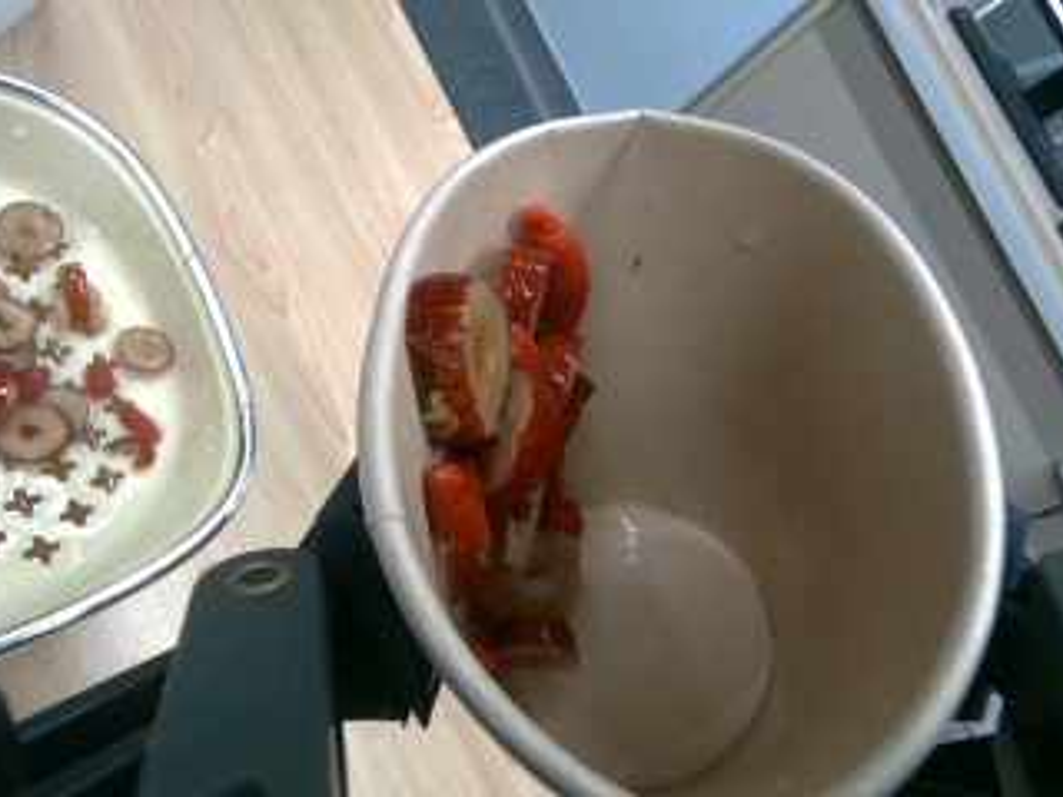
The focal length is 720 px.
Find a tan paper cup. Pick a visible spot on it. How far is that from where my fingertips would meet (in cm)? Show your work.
Where the fingertips would meet: pixel (633, 440), depth ≈ 11.2 cm
Tan paper cup: pixel (705, 449), depth ≈ 14.7 cm
Ahead = object depth − fingertip depth = 14.7 − 11.2 = 3.5 cm
Right of the fingertips ≈ 1.7 cm
Down from the fingertips ≈ 0.4 cm
Straight-line distance = √(ahead² + right² + down²) = √(3.5² + 1.7² + 0.4²) = 3.9 cm
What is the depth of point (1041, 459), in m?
1.23
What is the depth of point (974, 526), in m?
0.07
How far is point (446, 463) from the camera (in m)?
0.09
